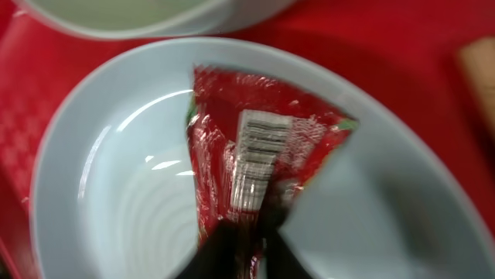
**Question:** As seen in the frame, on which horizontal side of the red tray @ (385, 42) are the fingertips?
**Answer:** Left

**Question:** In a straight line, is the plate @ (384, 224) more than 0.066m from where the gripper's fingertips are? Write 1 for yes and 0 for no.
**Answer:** 0

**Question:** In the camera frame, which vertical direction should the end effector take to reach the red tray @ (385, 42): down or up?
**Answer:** Up

